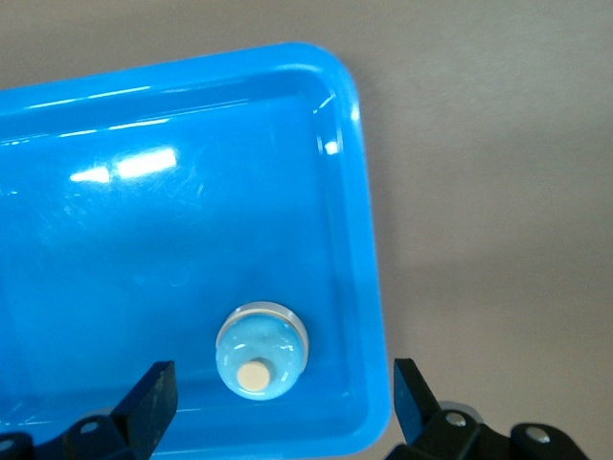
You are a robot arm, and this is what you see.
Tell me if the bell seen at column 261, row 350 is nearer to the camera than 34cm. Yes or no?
Yes.
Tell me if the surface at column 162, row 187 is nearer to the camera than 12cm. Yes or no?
No.
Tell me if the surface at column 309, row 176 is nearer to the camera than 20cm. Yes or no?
No.
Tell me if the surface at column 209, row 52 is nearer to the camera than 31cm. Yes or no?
Yes.
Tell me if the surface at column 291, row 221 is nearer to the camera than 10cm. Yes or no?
No.
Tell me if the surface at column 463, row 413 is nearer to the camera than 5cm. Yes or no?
No.
